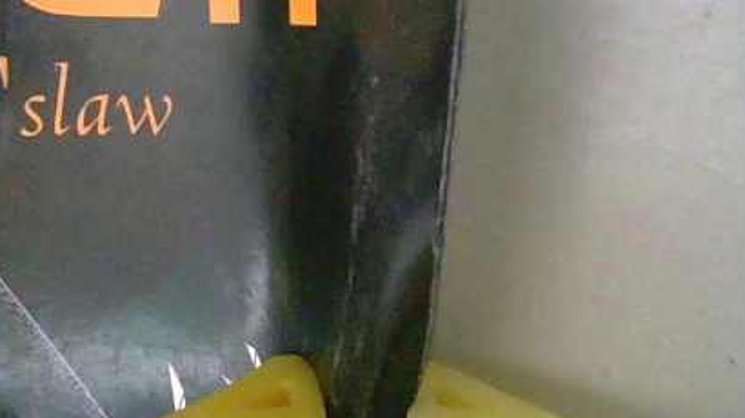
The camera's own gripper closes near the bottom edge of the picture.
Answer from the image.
Check: the cover at pixel (108,73) lies to the left of the end effector? -> yes
Looking through the gripper camera, what's the vertical distance between the gripper's aim line and the cover at pixel (108,73)? Use a full sentence. -> The up/down move of the end effector in its own frame that lines it up with the cover at pixel (108,73) is 39mm up.
From the tips of the fingers, how far forward along the approach axis is the cover at pixel (108,73)? Use a full sentence. -> The approach-axis offset between the TCP and the cover at pixel (108,73) is 17mm.
